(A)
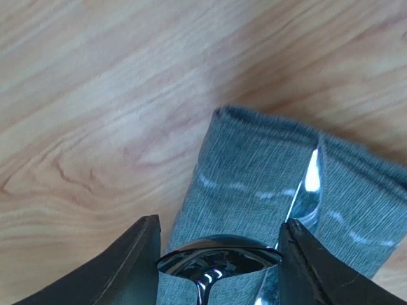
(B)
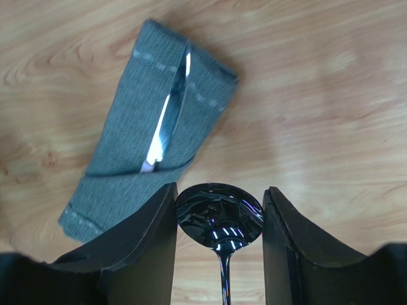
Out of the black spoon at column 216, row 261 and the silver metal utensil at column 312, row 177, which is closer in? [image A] Pretty sure it's the black spoon.
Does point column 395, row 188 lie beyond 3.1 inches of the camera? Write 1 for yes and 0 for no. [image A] 1
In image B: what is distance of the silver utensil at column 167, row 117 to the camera Approximately 12.0 inches.
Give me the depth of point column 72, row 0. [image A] It's roughly 7.3 inches from the lens.
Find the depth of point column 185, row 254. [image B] About 14.9 inches.
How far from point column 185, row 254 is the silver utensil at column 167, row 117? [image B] It's about 6.4 inches.
